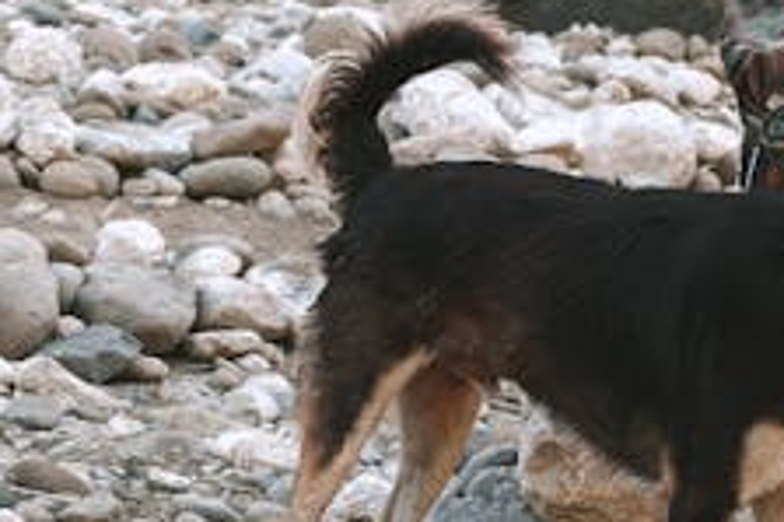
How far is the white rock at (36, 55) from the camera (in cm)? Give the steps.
Opposite edges: (0, 55), (83, 55)
Physical size ≈ 32.8 cm
Size in the image = 83 − 0 = 83 px
Focal length ≈ 2170 px
Distance from the camera = focal length × physical size / size in the image = 2170 × 32.8 / 83 = 857.5 cm
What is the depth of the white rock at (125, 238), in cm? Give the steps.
Opposite edges: (95, 238), (166, 243)
Physical size ≈ 21.3 cm
Size in the image = √((166 − 95)² + (243 − 238)²) = 71 px
Distance from the camera = focal length × physical size / size in the image = 2170 × 21.3 / 71 = 651.0 cm
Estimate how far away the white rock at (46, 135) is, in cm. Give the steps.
Opposite edges: (43, 95), (43, 167)
Physical size ≈ 23.5 cm
Size in the image = 167 − 95 = 72 px
Distance from the camera = focal length × physical size / size in the image = 2170 × 23.5 / 72 = 708.3 cm
